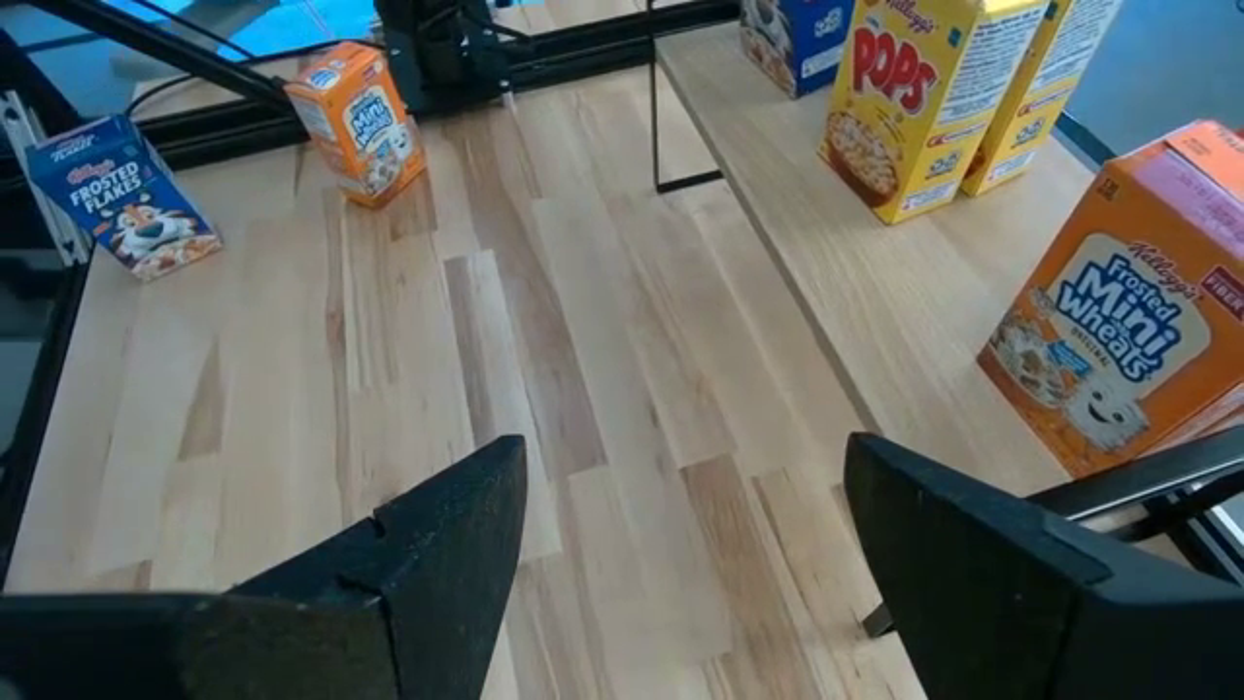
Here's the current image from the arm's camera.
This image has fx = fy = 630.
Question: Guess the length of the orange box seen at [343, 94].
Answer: The physical length of the orange box seen at [343, 94] comes to roughly 0.126 m.

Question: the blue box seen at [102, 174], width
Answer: Measured across, the blue box seen at [102, 174] comes to 0.082 m.

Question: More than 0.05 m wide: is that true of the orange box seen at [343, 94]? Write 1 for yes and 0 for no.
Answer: 1

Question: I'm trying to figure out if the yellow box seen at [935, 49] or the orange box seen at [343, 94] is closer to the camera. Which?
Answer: In the depth comparison of the yellow box seen at [935, 49] and the orange box seen at [343, 94], the closer one is the yellow box.

